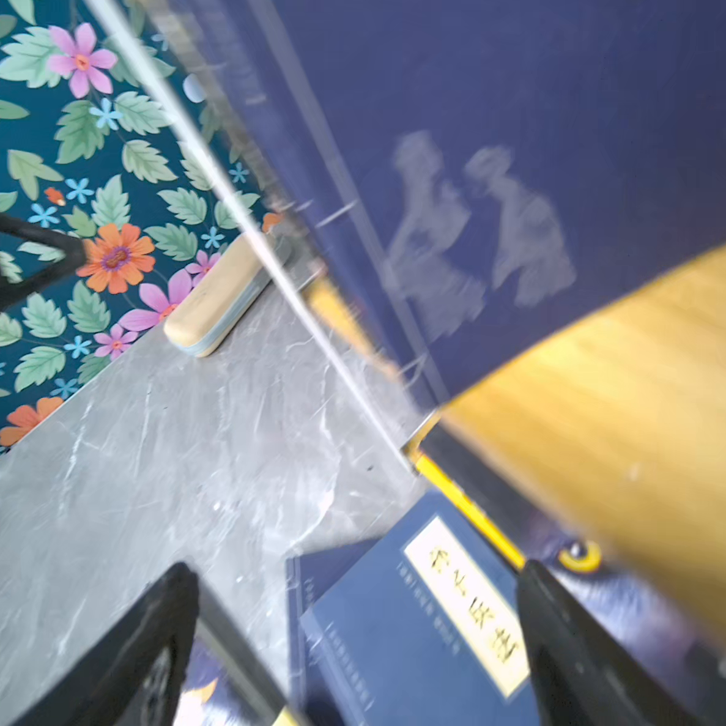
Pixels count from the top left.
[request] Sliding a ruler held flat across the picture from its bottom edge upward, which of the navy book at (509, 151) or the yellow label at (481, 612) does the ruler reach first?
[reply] The yellow label
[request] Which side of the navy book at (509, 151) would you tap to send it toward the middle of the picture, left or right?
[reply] Right
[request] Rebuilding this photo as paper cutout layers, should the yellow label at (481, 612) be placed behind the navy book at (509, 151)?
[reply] Yes
